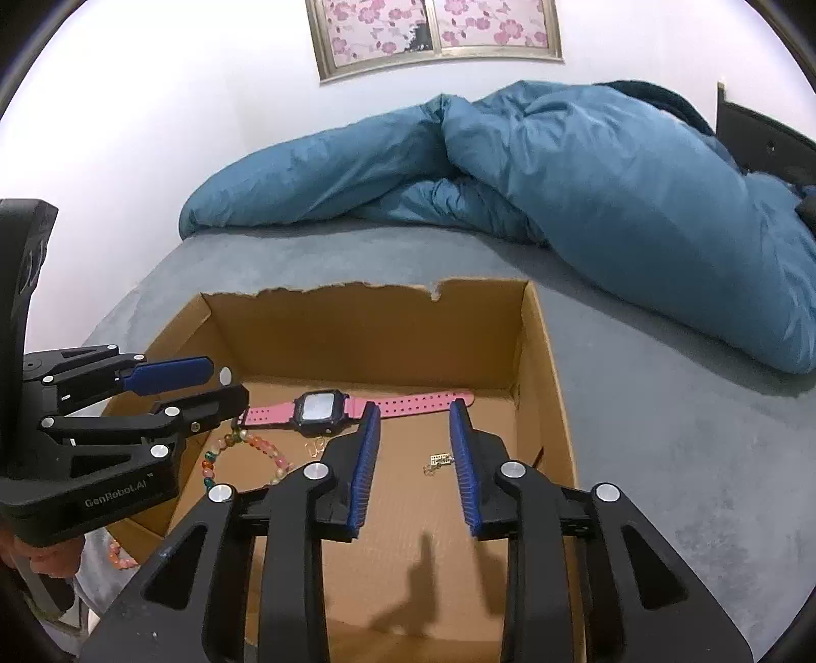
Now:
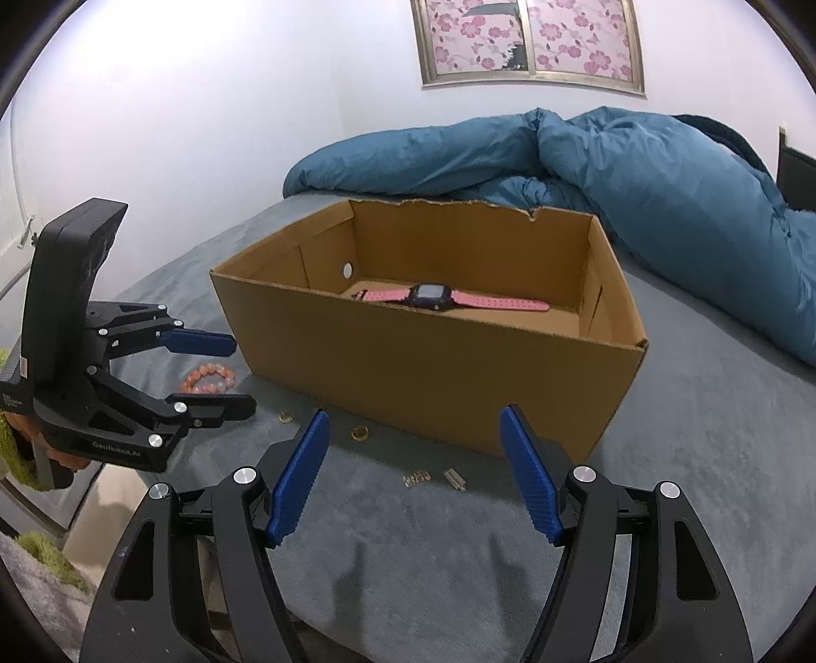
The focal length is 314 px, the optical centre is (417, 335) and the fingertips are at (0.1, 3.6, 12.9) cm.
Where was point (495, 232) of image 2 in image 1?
[384, 314]
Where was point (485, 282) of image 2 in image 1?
[390, 372]
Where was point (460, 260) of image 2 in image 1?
[351, 352]
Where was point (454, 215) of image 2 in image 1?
[327, 303]
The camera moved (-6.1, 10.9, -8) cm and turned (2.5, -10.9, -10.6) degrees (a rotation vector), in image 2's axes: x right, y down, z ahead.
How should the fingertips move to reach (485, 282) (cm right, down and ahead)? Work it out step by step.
In image 1: (390, 372)
Lens distortion: small
Without the rotation = (390, 372) rotated by (-2.5, 10.9, 10.6) degrees = (442, 386)
Shift in y = 386 - 282 = 104 px
Pixels from centre = 386 - 335 = 51 px
Depth = (focal length × move down - pixels from centre × move ahead) / shift = (314 × 10.9 - 51 × (-8)) / 104 = (3422.6 - (-408)) / 104 = 3830.6 / 104 = 36.8 cm
Right of the camera ≈ 8.2 cm
Down from the camera ≈ -6.4 cm
Offset = (right, down, depth) - fingertips = (8.2, -6.4, 36.8) - (0.1, 3.6, 12.9) = (8.1, -10.0, 23.9) cm
If I closed now, would that point be between the fingertips? no
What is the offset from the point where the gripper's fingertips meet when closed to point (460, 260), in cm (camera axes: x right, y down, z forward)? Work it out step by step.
In image 1: (351, 352)
Lens distortion: small
Without the rotation = (351, 352) rotated by (-2.5, 10.9, 10.6) degrees = (408, 358)
Shift in y = 358 - 260 = 98 px
Pixels from centre = 358 - 335 = 23 px
Depth = (focal length × move down - pixels from centre × move ahead) / shift = (314 × 10.9 - 23 × (-8)) / 98 = (3422.6 - (-184)) / 98 = 3606.6 / 98 = 36.8 cm
Right of the camera ≈ 5.1 cm
Down from the camera ≈ -9.0 cm
Offset = (right, down, depth) - fingertips = (5.1, -9.0, 36.8) - (0.1, 3.6, 12.9) = (5.0, -12.6, 23.9) cm
If I closed now, would that point be between the fingertips? no
